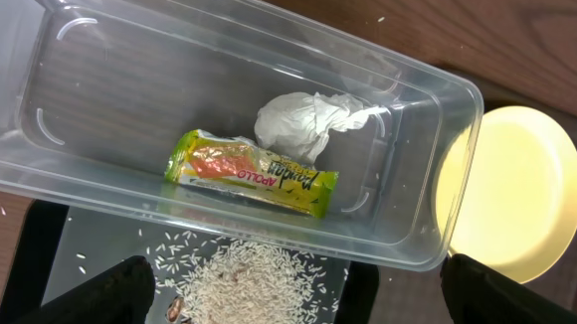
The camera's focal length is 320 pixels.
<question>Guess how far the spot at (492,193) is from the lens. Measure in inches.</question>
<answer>13.3 in</answer>
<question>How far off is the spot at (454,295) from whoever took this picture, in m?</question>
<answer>0.090 m</answer>
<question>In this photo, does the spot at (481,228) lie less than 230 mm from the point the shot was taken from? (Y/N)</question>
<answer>N</answer>
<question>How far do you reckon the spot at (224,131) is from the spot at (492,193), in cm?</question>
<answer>28.6 cm</answer>
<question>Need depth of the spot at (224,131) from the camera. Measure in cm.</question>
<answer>28.2 cm</answer>
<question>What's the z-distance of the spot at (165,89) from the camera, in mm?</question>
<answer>270 mm</answer>
